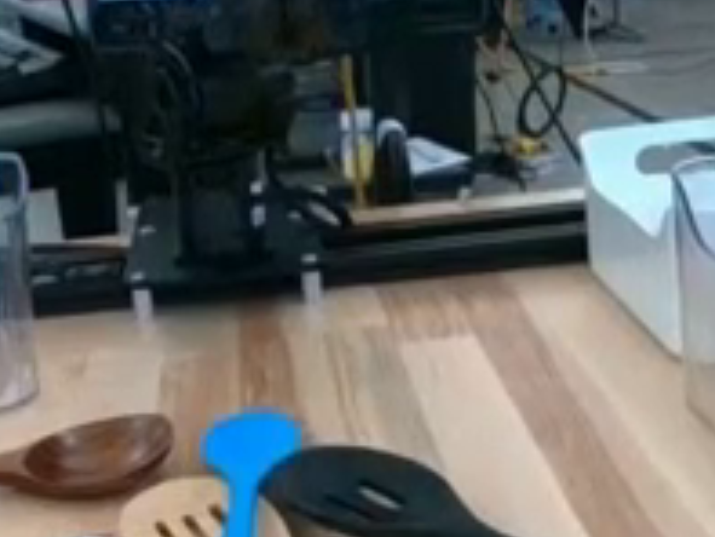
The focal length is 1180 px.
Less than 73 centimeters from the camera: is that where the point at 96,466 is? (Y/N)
Y
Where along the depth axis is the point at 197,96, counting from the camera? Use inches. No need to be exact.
Close to 28 inches.
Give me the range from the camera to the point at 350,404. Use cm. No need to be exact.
Roughly 59 centimeters from the viewpoint.
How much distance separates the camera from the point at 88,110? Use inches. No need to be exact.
The point at 88,110 sits about 43 inches away.
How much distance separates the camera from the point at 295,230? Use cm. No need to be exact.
Estimated at 78 centimeters.
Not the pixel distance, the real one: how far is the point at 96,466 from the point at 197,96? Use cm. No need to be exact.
The distance is about 27 centimeters.
